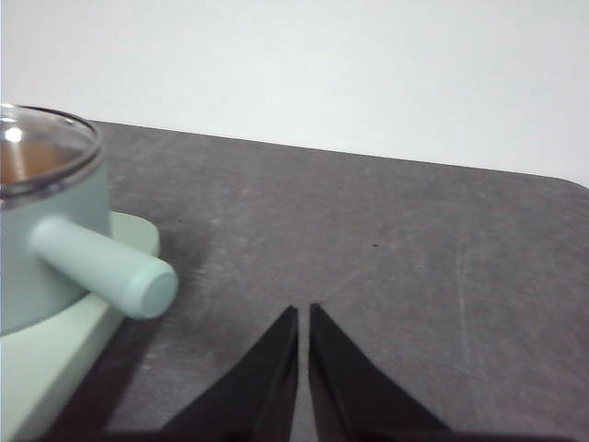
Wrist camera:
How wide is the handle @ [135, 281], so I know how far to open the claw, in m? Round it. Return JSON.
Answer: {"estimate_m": 0.03}
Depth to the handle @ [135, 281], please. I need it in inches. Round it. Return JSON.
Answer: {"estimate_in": 8}
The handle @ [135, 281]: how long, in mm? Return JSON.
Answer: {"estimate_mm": 87}
